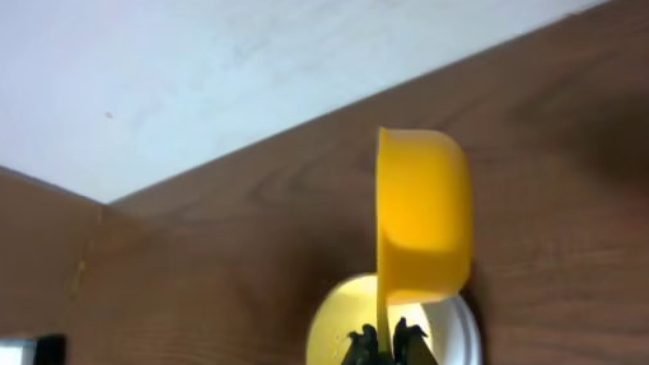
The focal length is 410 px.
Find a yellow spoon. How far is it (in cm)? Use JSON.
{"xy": [423, 172], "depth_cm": 10.8}
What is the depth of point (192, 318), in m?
0.598
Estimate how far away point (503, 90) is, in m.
0.447
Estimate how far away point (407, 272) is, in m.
0.102
